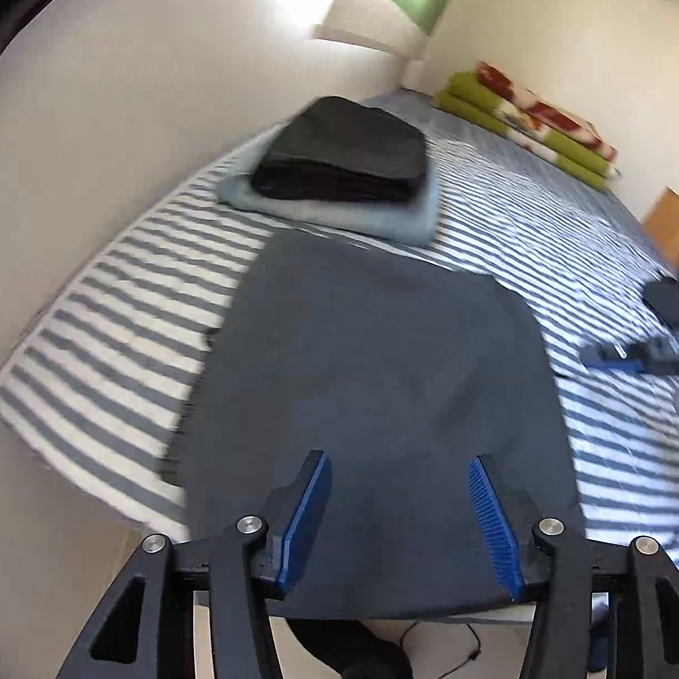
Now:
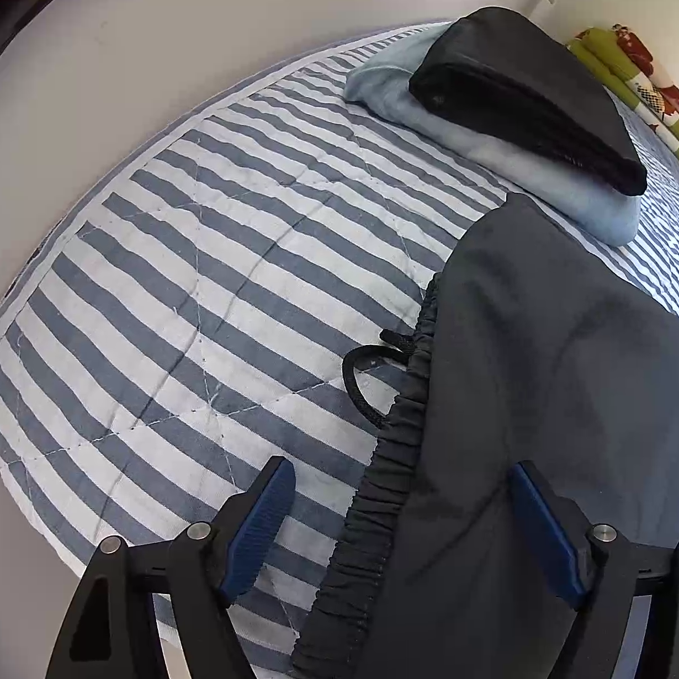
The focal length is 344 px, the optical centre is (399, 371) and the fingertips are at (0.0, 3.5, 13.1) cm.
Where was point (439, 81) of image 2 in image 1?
[265, 175]
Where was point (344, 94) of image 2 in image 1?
[216, 198]
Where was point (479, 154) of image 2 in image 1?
[302, 214]
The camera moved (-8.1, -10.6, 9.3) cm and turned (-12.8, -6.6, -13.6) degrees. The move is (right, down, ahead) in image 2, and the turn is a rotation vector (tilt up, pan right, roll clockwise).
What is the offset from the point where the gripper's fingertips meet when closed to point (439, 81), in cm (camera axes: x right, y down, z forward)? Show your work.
Match in image 1: (265, 175)
Lens distortion: too large to triangulate
Depth ≈ 17.1 cm
Right of the camera ≈ 2.7 cm
Down from the camera ≈ -19.8 cm
Offset = (right, down, depth) − fingertips = (2.7, -19.8, 17.1) − (0.0, 3.5, 13.1) = (2.7, -23.3, 4.0) cm
Between the fingers? no
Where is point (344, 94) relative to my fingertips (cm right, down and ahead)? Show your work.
Match in image 1: (216, 198)
Lens distortion: too large to triangulate
Depth ≈ 20.1 cm
Right of the camera ≈ -4.4 cm
Down from the camera ≈ -21.6 cm
Offset = (right, down, depth) − fingertips = (-4.4, -21.6, 20.1) − (0.0, 3.5, 13.1) = (-4.4, -25.1, 7.0) cm
Between the fingers? no
